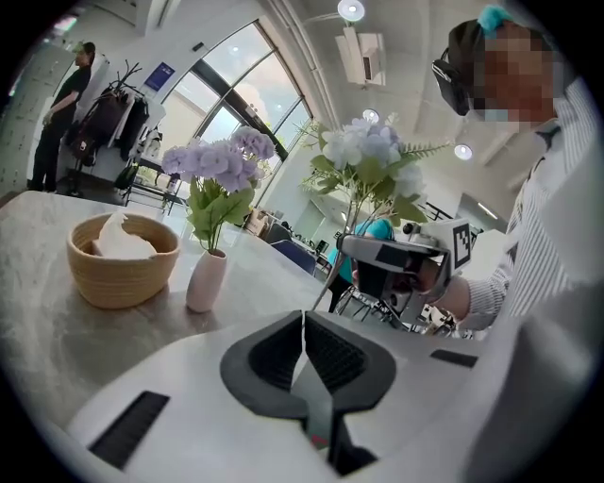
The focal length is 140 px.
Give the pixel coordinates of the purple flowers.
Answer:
(222, 159)

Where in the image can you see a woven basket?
(123, 258)

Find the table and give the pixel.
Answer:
(57,330)

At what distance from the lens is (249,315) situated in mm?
317

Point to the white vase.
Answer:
(206,280)
